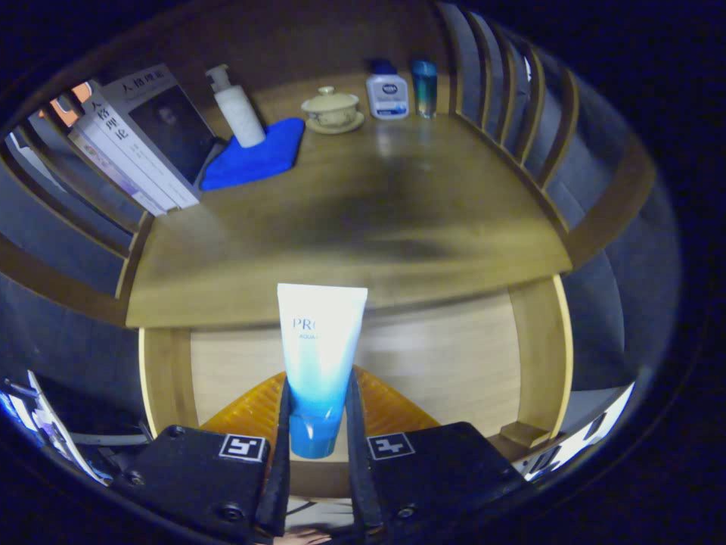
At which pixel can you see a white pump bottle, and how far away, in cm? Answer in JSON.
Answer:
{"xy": [236, 106], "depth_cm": 21.9}

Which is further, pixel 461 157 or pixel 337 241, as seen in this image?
pixel 461 157

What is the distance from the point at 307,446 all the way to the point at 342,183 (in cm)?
26.4

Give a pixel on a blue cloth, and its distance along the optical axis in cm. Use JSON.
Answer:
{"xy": [259, 155], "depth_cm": 25.1}

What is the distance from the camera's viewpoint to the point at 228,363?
27.0 cm

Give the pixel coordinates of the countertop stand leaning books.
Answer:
(141, 140)

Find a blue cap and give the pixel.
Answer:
(383, 69)

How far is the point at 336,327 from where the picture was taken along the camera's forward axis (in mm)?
105

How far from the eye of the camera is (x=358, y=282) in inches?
7.36

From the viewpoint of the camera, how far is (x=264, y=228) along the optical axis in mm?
217

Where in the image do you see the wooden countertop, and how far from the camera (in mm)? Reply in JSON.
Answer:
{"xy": [361, 219], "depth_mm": 215}

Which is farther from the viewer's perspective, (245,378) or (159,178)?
(245,378)

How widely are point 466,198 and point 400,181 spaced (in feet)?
0.24

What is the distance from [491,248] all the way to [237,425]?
0.748 ft

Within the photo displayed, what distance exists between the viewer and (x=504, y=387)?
9.58 inches

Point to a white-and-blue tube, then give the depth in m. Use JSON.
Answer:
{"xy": [319, 356], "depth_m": 0.107}

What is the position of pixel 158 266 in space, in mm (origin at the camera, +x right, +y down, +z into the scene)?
(-230, -9, 204)

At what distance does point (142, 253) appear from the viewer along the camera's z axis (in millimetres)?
216

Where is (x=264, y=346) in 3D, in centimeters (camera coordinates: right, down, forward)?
(-12.4, 11.0, 28.2)

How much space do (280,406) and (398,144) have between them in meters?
0.33

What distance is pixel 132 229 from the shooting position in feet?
0.70

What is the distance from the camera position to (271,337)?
0.29 metres

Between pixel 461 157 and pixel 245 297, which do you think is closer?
pixel 245 297
